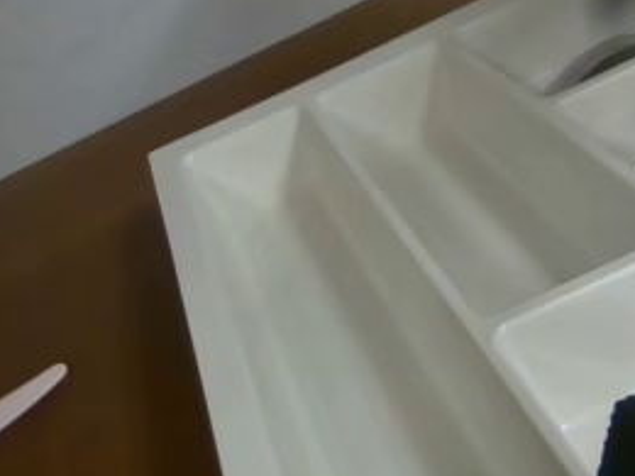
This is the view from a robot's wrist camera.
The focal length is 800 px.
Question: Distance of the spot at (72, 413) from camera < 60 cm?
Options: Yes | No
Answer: Yes

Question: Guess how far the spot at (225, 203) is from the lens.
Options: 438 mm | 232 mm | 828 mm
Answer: 438 mm

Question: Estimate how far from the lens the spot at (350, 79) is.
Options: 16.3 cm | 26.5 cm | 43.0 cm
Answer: 43.0 cm

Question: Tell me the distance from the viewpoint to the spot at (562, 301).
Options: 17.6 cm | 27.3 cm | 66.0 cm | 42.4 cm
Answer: 27.3 cm

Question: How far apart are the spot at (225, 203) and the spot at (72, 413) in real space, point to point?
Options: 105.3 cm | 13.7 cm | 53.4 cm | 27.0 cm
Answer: 13.7 cm

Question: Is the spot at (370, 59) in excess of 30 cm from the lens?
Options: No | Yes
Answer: Yes

